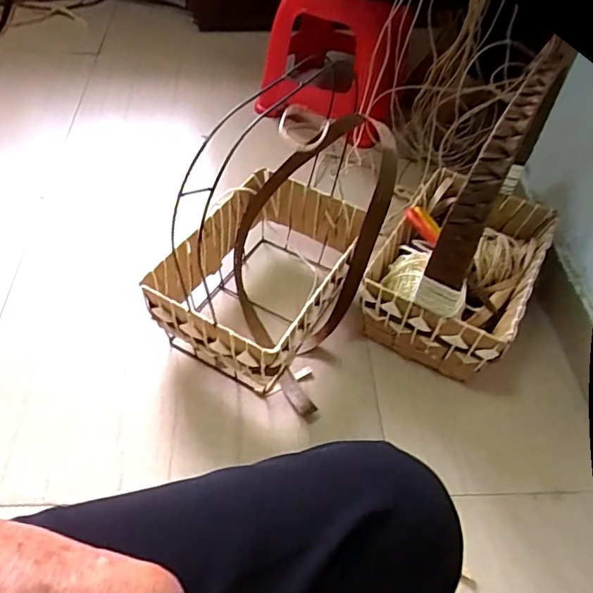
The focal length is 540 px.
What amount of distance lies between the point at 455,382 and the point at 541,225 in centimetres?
34.2

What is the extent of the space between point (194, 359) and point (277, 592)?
0.596m

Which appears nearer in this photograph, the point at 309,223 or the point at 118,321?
the point at 309,223

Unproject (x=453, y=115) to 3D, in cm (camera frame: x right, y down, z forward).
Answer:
(33.8, -39.0, 117.3)

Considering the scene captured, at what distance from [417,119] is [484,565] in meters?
0.966

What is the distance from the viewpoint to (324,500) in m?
0.313

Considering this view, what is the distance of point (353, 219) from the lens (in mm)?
936

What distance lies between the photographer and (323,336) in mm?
917

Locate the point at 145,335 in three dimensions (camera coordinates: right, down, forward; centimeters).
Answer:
(-56.9, 14.7, 204.6)

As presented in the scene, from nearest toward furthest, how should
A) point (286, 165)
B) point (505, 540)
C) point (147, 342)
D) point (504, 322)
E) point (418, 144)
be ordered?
point (505, 540) < point (504, 322) < point (286, 165) < point (418, 144) < point (147, 342)

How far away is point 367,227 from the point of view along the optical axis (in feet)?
2.615

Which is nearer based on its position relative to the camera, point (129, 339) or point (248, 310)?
point (248, 310)

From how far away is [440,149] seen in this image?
1.233 metres

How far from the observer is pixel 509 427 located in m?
0.856

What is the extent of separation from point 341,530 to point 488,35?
108.4cm

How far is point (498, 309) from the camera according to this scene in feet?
2.870

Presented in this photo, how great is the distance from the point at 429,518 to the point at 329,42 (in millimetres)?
1526

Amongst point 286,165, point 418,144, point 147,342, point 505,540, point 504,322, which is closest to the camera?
point 505,540

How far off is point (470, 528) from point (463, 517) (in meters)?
0.016

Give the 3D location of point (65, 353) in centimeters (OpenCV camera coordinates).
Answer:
(-84.1, 20.9, 197.4)

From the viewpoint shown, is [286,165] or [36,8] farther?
[36,8]

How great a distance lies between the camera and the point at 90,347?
6.629ft

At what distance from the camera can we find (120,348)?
202.6 cm
